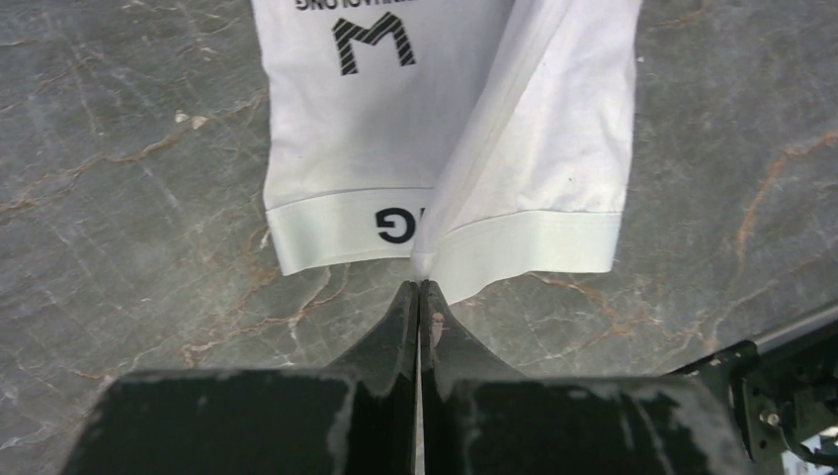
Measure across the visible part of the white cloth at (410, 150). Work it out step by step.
Physical size ≈ 16.3 cm
Edges: (271, 150), (630, 150)
Size in pixels = 630 - 271 = 359 px
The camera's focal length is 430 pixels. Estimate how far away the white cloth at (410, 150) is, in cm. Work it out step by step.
Distance = focal length * physical size / size in pixels = 430 * 16.3 / 359 = 19.5 cm
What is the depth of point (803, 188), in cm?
28.5
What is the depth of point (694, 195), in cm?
26.2
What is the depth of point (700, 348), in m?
0.276
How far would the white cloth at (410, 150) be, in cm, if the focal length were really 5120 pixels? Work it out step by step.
Distance = focal length * physical size / size in pixels = 5120 * 16.3 / 359 = 232.5 cm
